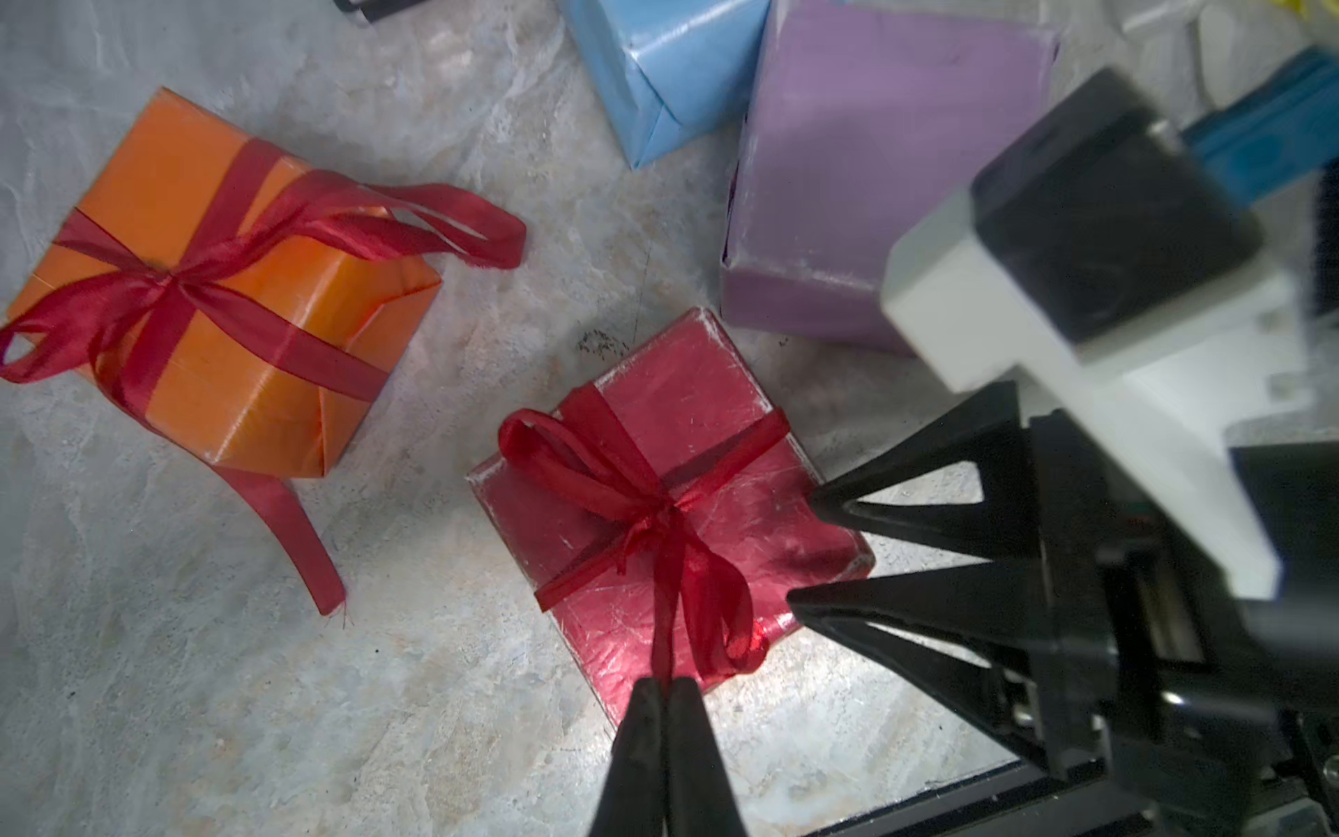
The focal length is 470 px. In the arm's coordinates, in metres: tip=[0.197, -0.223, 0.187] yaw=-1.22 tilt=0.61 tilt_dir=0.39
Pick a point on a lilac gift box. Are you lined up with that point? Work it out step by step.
Lilac gift box: pixel (890, 100)
Spot straight below the gripper: (667, 601)
Offset right in the picture ≈ 0.104 m
Offset up in the picture ≈ 0.205 m
Picture right, in the arm's axes = (cos(yaw), sin(yaw)) = (cos(-1.22), sin(-1.22)) = (0.344, -0.939)
Picture up, in the arm's axes = (-sin(yaw), cos(yaw)) = (0.939, 0.344)
Move = offset right × picture right + offset up × picture up = 0.104 × (0.344, -0.939) + 0.205 × (0.939, 0.344) = (0.228, -0.027) m
Goal = tip + move = (0.197, -0.223) + (0.228, -0.027) = (0.425, -0.250) m
Length of the move = √(0.228² + (-0.027)²) = 0.230 m
Lined up (within 0.02 m)? 0.230 ≥ 0.02, so no
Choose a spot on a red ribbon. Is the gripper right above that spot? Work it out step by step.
Red ribbon: pixel (160, 300)
Spot straight below the gripper: (667, 601)
Offset right in the picture ≈ -0.234 m
Offset up in the picture ≈ 0.123 m
Picture right, in the arm's axes = (cos(yaw), sin(yaw)) = (cos(-1.22), sin(-1.22)) = (0.344, -0.939)
Picture up, in the arm's axes = (-sin(yaw), cos(yaw)) = (0.939, 0.344)
Move = offset right × picture right + offset up × picture up = -0.234 × (0.344, -0.939) + 0.123 × (0.939, 0.344) = (0.035, 0.262) m
Goal = tip + move = (0.197, -0.223) + (0.035, 0.262) = (0.232, 0.039) m
Length of the move = √(0.035² + 0.262²) = 0.264 m
Lined up (within 0.02 m)? 0.264 ≥ 0.02, so no
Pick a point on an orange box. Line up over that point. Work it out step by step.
Orange box: pixel (248, 416)
Spot straight below the gripper: (667, 601)
Offset right in the picture ≈ -0.191 m
Offset up in the picture ≈ 0.072 m
Picture right, in the arm's axes = (cos(yaw), sin(yaw)) = (cos(-1.22), sin(-1.22)) = (0.344, -0.939)
Picture up, in the arm's axes = (-sin(yaw), cos(yaw)) = (0.939, 0.344)
Move = offset right × picture right + offset up × picture up = -0.191 × (0.344, -0.939) + 0.072 × (0.939, 0.344) = (0.002, 0.204) m
Goal = tip + move = (0.197, -0.223) + (0.002, 0.204) = (0.199, -0.019) m
Length of the move = √(0.002² + 0.204²) = 0.204 m
Lined up already (within 0.02 m)? 0.204 ≥ 0.02, so no
